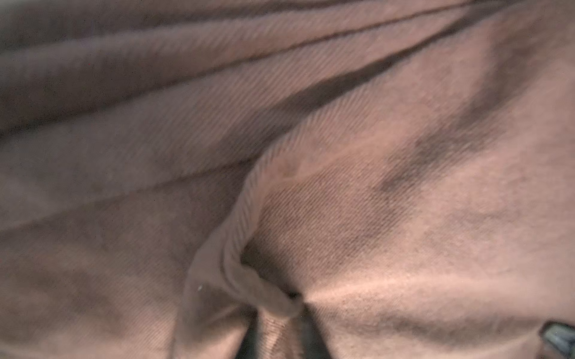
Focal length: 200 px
- depth reading for the spot at (334, 243): 7.7 cm
- depth to the spot at (86, 132): 6.4 cm
- range to the spot at (455, 161): 6.6 cm
- the spot at (195, 144) camera distance: 6.6 cm
- depth to the spot at (68, 302): 7.9 cm
- 3D dist the spot at (68, 302) to the spot at (334, 243): 10.7 cm
- the spot at (507, 327) camera distance: 9.8 cm
